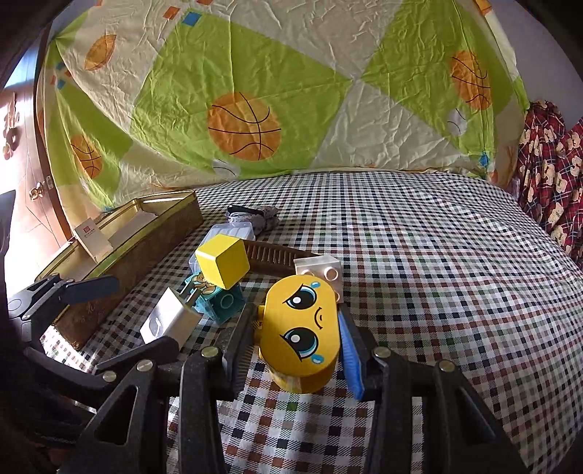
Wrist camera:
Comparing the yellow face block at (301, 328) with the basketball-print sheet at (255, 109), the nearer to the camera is the yellow face block.
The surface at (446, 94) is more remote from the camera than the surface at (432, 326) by 176 millimetres.
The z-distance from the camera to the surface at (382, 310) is 163 millimetres.
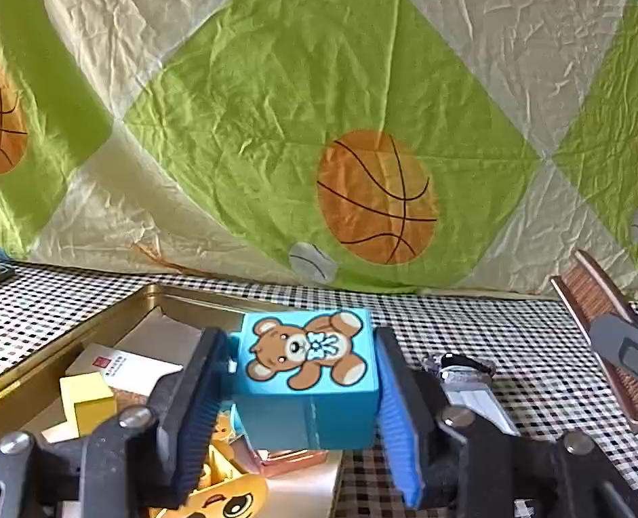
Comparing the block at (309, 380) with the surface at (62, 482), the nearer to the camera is the surface at (62, 482).
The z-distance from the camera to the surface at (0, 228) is 430 millimetres.
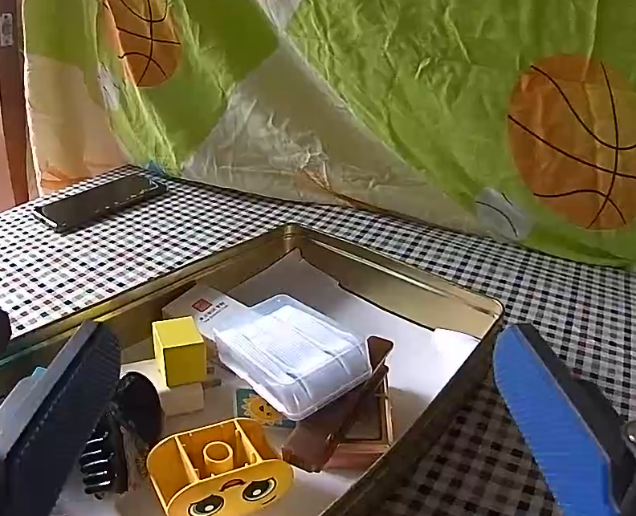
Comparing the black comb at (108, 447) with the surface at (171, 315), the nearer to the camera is the black comb at (108, 447).
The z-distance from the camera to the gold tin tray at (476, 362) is 285 millimetres.
